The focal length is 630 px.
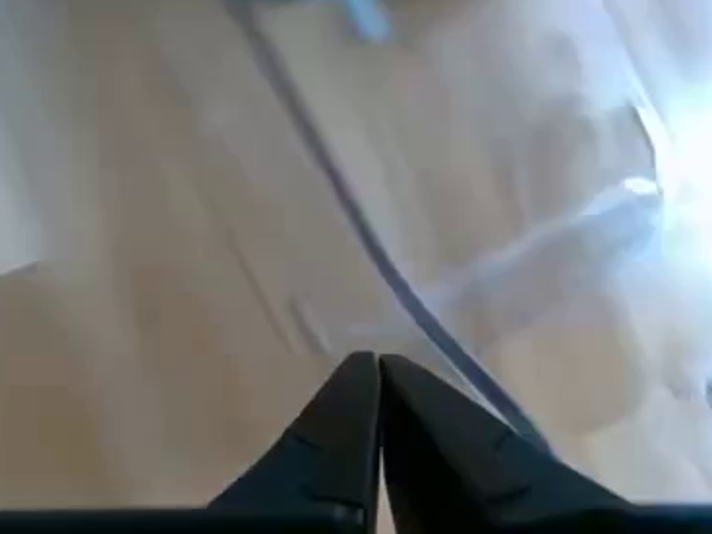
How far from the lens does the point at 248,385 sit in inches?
6.89

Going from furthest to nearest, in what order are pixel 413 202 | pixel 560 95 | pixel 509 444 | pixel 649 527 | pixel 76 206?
pixel 560 95
pixel 413 202
pixel 76 206
pixel 509 444
pixel 649 527

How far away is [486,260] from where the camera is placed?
0.20m

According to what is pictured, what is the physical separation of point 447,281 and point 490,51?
0.260 ft

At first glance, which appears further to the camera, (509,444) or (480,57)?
(480,57)

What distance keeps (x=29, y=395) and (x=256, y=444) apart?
0.06m

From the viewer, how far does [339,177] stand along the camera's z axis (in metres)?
0.19

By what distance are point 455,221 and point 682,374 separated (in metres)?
0.10

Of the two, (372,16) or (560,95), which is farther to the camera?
(560,95)

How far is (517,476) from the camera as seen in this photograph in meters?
0.06

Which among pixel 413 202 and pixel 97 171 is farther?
pixel 413 202

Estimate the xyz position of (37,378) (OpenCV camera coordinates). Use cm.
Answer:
(-8.1, 2.8, 15.6)

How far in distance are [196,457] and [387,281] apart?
75 mm

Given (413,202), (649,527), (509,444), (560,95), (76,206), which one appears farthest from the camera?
(560,95)

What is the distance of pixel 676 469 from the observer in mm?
224

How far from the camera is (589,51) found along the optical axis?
0.23 m

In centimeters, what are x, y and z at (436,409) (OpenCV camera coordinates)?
(1.0, 1.8, 8.2)

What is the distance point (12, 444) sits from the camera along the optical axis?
153 millimetres

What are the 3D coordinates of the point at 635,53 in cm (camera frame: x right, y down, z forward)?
(10.2, -7.8, 23.4)

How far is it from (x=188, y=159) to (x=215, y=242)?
0.080ft

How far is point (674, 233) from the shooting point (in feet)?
0.76

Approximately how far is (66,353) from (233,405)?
4.6 cm

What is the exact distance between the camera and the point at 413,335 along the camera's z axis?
19.4cm
